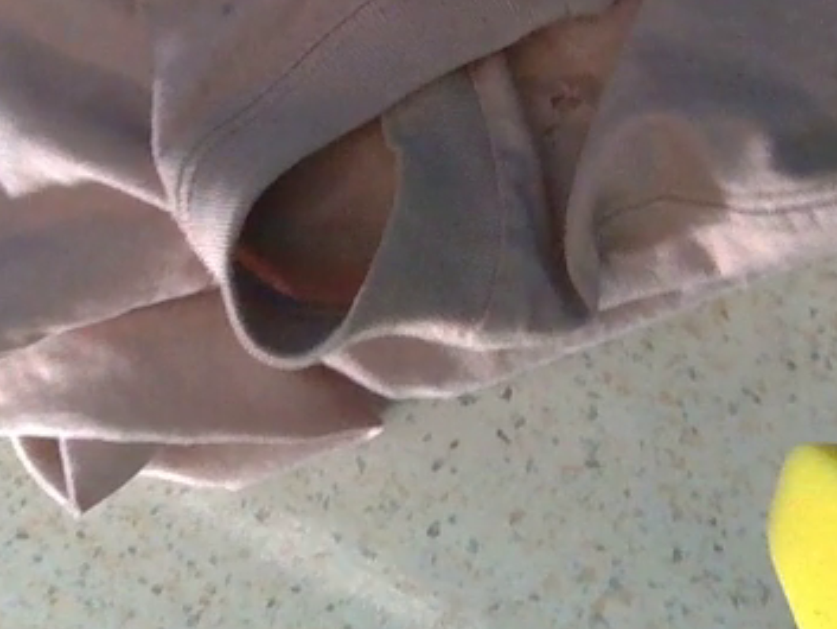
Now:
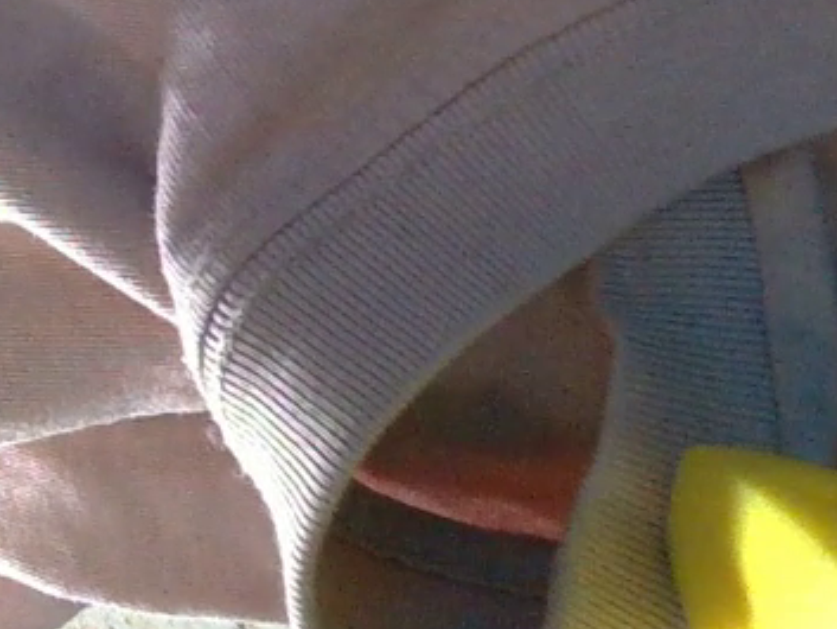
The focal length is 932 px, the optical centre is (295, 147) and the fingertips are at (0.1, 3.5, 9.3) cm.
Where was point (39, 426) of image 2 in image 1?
[101, 306]
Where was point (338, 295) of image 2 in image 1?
[243, 151]
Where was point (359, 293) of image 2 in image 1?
[253, 147]
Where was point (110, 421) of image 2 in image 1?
[144, 303]
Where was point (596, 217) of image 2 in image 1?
[377, 98]
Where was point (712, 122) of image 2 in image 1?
[434, 45]
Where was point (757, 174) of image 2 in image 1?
[478, 78]
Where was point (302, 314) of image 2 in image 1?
[225, 162]
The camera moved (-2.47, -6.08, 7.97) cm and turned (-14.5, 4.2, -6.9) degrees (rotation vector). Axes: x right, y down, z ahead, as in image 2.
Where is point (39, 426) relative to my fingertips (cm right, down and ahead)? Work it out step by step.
Same point in image 1: (101, 306)
Lens distortion: small
Without the rotation = (101, 306) rotated by (14.5, -4.2, 6.9) degrees = (26, 41)
Shift in y = 41 − 426 = -385 px
Pixels from centre = 41 − 147 = -106 px
Depth = (focal length × move down − pixels from centre × move ahead) / shift = (932 × (-6.08) − (-106) × 7.97) / (-385) = (-5666.56 − (-844.82)) / (-385) = -4821.74 / (-385) = 12.5 cm
Right of the camera = (x − centre x) × depth / focal length = (39 − 295) × 12.5 / 932 = -3.4 cm
Down from the camera = (y − centre y) × depth / focal length = (426 − 147) × 12.5 / 932 = 3.7 cm
From the fingertips = (right, down, depth) − fingertips = (-3.4, 3.7, 12.5) − (0.1, 3.5, 9.3) = (-3.5, 0.2, 3.2) cm
Is that point where the fingertips would close? no
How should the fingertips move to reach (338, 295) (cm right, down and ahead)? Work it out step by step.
Same point in image 1: (243, 151)
Lens distortion: small
Without the rotation = (243, 151) rotated by (14.5, -4.2, 6.9) degrees = (186, -101)
Shift in y = -101 − 295 = -396 px
Pixels from centre = -101 − 147 = -248 px
Depth = (focal length × move down − pixels from centre × move ahead) / shift = (932 × (-6.08) − (-248) × 7.97) / (-396) = (-5666.56 − (-1976.56)) / (-396) = -3690 / (-396) = 9.3 cm
Right of the camera = (x − centre x) × depth / focal length = (338 − 295) × 9.3 / 932 = 0.4 cm
Down from the camera = (y − centre y) × depth / focal length = (295 − 147) × 9.3 / 932 = 1.5 cm
From the fingertips = (right, down, depth) − fingertips = (0.4, 1.5, 9.3) − (0.1, 3.5, 9.3) = (0.3, -2.0, 0.0) cm
Is that point where the fingertips would close? maybe
